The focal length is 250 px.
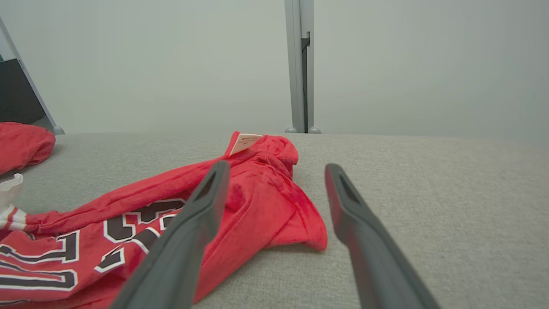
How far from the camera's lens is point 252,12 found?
23.28 inches

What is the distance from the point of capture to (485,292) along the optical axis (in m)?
0.16

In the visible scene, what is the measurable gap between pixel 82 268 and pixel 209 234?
175mm

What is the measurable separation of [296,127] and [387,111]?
0.821 ft

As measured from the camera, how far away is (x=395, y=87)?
597 millimetres

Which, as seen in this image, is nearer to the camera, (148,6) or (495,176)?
(495,176)

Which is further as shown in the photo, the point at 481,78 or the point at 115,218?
the point at 481,78

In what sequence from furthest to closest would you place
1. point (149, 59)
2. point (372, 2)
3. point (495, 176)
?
point (149, 59), point (372, 2), point (495, 176)

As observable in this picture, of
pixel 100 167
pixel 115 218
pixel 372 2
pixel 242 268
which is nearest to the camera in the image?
pixel 242 268

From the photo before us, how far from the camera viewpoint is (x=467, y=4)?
1.572 ft

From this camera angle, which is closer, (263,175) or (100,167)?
(263,175)

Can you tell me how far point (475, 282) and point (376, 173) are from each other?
0.473 ft

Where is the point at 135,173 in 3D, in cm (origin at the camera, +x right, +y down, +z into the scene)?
(-19.2, 2.7, 33.9)

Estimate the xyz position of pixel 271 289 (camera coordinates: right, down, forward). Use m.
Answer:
(-0.003, 0.103, 0.182)

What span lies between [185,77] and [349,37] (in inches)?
18.29

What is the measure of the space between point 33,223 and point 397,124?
70.8 cm

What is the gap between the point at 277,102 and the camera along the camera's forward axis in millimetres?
693

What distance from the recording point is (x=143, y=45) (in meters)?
0.70

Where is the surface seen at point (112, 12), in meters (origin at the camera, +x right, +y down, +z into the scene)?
(-0.451, -0.395, 0.672)

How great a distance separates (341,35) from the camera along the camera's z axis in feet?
1.87

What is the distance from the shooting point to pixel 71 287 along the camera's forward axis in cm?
16.7

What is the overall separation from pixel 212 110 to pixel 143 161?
41.2 cm

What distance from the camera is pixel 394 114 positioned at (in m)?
0.63
